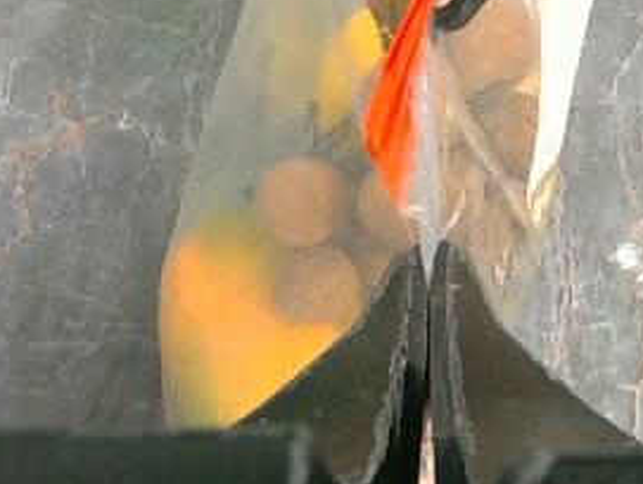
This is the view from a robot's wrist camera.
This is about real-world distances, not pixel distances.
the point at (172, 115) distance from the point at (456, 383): 36 cm
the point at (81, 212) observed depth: 41 cm
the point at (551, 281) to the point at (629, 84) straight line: 13 cm
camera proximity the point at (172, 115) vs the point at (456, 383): the point at (456, 383)
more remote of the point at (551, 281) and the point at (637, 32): the point at (637, 32)
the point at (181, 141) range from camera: 43 cm
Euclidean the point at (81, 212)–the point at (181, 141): 5 cm
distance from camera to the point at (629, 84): 49 cm
